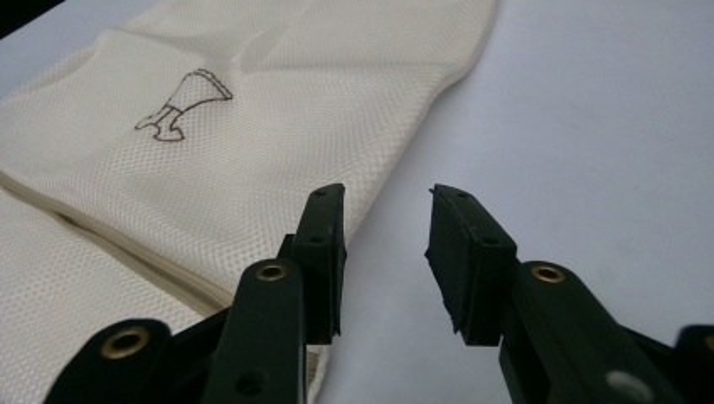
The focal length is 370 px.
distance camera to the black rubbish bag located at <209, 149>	not in frame
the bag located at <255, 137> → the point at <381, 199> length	11.0 centimetres
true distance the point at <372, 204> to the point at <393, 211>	1.3 centimetres
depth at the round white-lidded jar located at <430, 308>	no round white-lidded jar in this image
